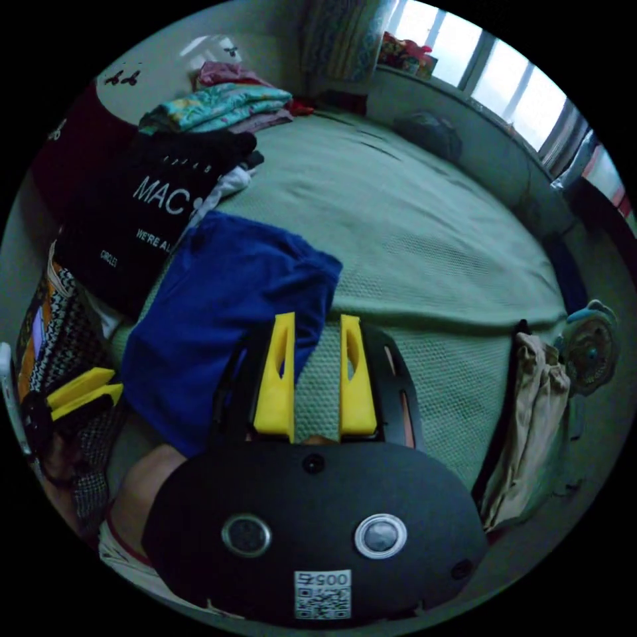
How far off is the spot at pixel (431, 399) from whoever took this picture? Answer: 21 cm
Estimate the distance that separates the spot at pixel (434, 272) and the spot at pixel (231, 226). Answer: 34 cm
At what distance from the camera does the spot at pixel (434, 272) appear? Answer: 28 cm
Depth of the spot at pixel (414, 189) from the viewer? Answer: 38 cm
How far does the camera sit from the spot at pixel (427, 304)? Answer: 25 cm
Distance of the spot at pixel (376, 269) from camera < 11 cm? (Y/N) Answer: N
